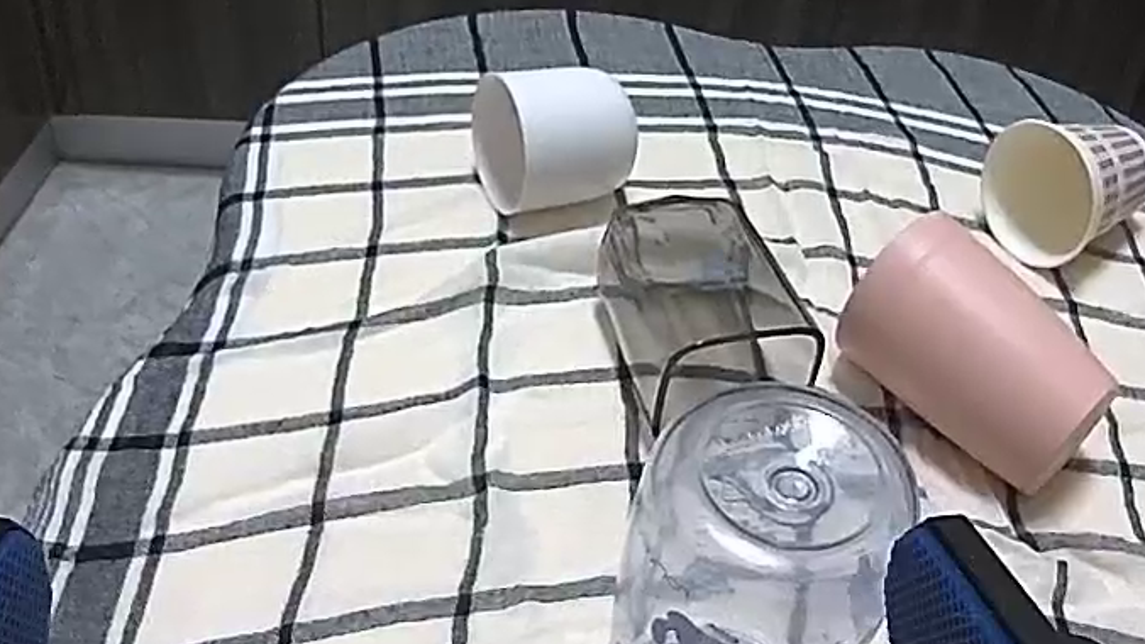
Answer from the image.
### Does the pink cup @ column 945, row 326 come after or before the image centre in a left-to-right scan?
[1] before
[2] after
2

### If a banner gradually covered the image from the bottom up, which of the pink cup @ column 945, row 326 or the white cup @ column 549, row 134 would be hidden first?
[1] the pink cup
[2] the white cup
1

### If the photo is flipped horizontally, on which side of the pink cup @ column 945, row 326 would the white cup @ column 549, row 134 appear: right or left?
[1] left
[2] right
2

